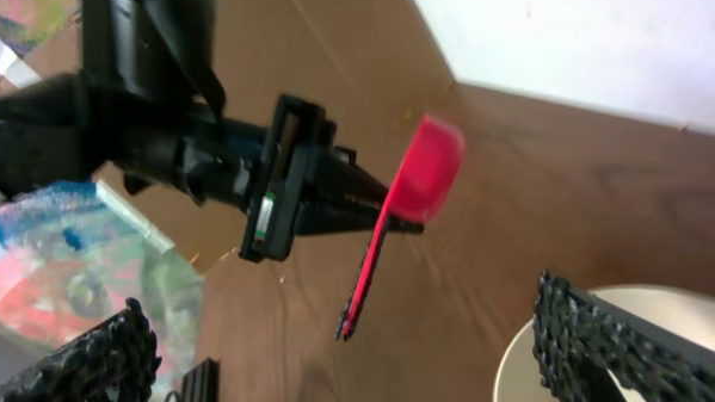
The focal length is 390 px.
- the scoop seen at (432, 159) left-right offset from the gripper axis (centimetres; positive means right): 5
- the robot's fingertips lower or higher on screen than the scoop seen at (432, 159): lower
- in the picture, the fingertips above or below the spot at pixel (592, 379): above
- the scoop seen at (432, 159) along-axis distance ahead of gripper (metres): 0.12
